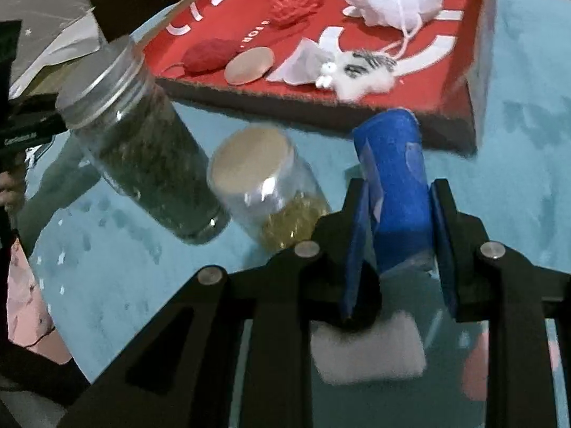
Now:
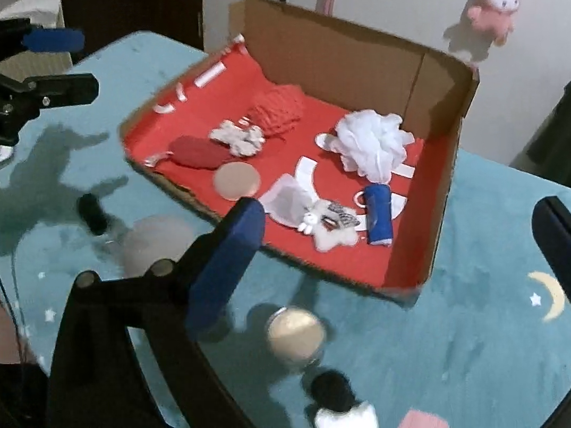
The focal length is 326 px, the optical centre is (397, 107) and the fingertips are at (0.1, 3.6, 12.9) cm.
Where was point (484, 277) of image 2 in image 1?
out of view
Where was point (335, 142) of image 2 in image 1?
out of view
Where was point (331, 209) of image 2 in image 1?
[356, 56]
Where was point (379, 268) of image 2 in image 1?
[424, 103]
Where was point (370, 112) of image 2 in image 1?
out of view
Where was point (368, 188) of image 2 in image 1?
[405, 37]
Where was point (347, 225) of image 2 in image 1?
[377, 67]
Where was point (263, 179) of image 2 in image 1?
[278, 54]
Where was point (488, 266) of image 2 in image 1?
out of view
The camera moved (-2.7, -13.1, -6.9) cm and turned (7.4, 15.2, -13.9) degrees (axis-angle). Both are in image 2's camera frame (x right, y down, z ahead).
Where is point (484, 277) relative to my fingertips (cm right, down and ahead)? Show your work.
In image 1: out of view, so can't triangulate
Depth by eye: about 31.3 cm
Right of the camera: about 9.5 cm
Down from the camera: about 18.6 cm
Offset = (right, down, depth) - fingertips = (9.5, 18.6, 31.3) - (0.1, 3.6, 12.9) = (9.4, 15.0, 18.4) cm
Between the fingers? no
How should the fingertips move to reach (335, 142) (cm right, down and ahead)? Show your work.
In image 1: out of view, so can't triangulate
Depth by eye: about 37.2 cm
Right of the camera = (x - centre x) * depth / focal length = (335 - 397) * 37.2 / 326 = -7.1 cm
Down from the camera = (y - centre y) * depth / focal length = (142 - 107) * 37.2 / 326 = 4.0 cm
Offset = (right, down, depth) - fingertips = (-7.1, 4.0, 37.2) - (0.1, 3.6, 12.9) = (-7.2, 0.4, 24.3) cm
Between the fingers? no
